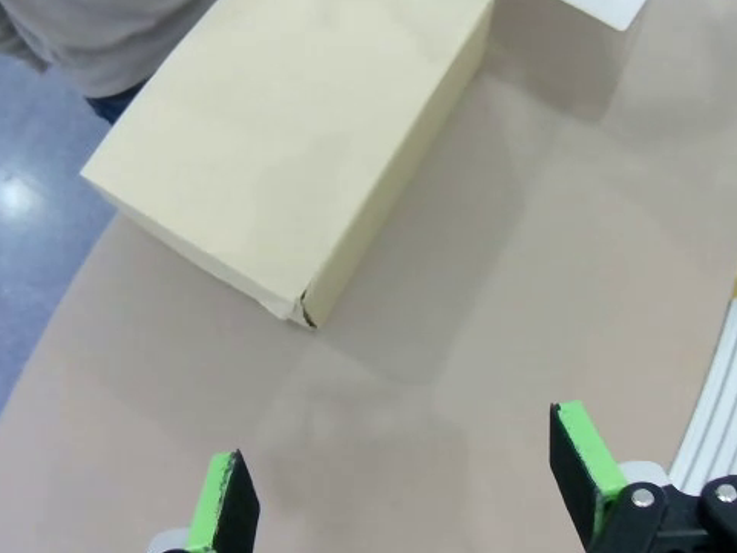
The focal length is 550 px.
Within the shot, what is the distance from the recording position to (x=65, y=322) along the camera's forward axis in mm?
495

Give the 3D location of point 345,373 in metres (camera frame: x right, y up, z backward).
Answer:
(-0.020, -0.086, -0.486)

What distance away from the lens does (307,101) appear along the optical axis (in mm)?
417

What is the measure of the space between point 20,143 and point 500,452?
68.11 inches

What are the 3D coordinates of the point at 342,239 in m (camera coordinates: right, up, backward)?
(-0.019, 0.026, -0.396)

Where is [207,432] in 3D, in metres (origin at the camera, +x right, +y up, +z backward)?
(-0.145, -0.140, -0.470)

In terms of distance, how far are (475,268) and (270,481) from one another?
27.0 centimetres

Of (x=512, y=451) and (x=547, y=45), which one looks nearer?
(x=512, y=451)

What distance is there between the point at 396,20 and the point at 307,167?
0.522 ft

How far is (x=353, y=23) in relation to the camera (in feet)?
1.44

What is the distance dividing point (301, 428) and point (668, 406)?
0.35 metres

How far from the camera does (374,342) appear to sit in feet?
1.62

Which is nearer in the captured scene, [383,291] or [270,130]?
[270,130]

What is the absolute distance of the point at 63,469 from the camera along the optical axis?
45.8 cm

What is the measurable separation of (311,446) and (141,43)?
50.4 cm

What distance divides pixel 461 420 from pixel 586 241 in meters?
0.21

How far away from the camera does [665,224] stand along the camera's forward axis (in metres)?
0.53

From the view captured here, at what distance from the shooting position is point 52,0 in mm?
467

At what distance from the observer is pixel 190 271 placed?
1.669 ft

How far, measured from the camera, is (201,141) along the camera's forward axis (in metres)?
0.41
